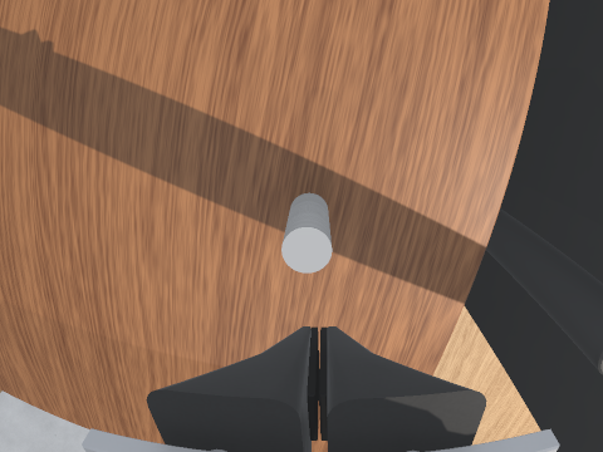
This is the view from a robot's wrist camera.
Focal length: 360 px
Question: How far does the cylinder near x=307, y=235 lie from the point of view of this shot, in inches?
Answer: 8.1in

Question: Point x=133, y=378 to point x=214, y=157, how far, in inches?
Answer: 10.4in

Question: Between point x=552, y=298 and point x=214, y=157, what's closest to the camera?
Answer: point x=214, y=157

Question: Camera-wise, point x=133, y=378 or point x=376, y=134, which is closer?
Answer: point x=376, y=134

